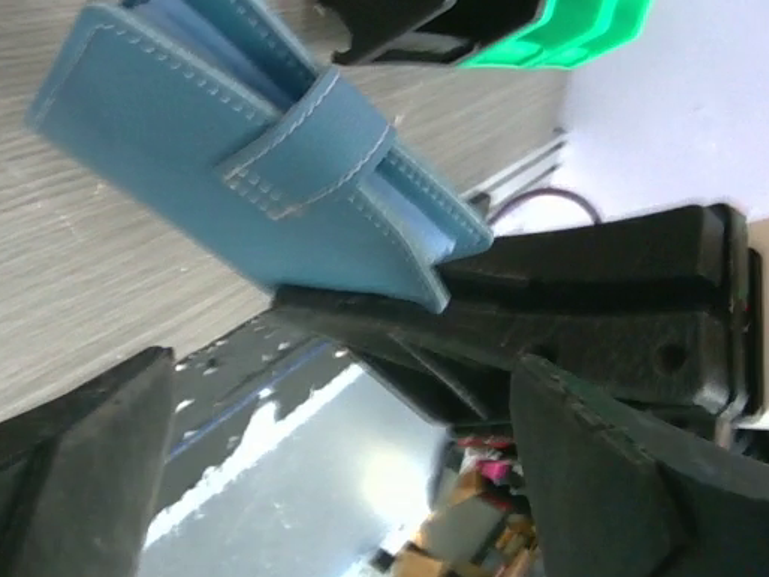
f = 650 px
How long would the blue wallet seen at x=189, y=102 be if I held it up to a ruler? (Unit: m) My estimate is 0.106 m.
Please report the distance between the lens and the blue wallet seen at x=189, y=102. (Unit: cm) Looks like 13.5 cm.
